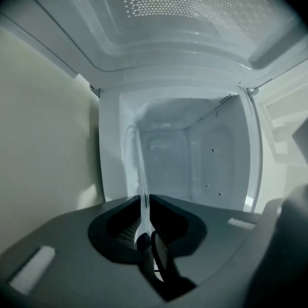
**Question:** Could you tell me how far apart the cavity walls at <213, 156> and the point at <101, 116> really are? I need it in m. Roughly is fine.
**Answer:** 0.24 m.

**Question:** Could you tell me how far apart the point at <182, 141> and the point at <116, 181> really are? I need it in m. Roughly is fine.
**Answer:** 0.28 m.

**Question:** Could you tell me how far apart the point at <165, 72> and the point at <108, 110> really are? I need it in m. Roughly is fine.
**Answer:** 0.07 m.

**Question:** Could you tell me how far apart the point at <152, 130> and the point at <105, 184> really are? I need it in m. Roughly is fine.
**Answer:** 0.25 m.

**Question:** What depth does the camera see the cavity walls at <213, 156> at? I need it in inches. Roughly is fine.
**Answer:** 8 in.

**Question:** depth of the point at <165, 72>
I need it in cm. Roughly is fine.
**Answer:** 7 cm.

